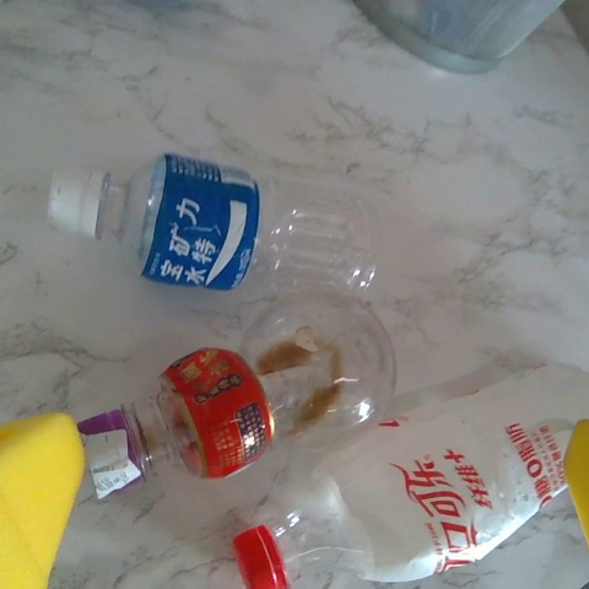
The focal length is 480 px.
[request] in the photo, does the blue-labelled bottle at (195, 221) have to go down or up to get to the red label at (228, 416)?
[reply] down
[request] Which side of the frame should the white-labelled bottle at (414, 502) be slid toward to align with the gripper?
[reply] left
[request] To bring the blue-labelled bottle at (195, 221) to the white-labelled bottle at (414, 502), should the robot move it toward the left or the right side of the image?
[reply] right
[request] quick check: gripper to the left of the red label at (228, 416)?
[reply] no
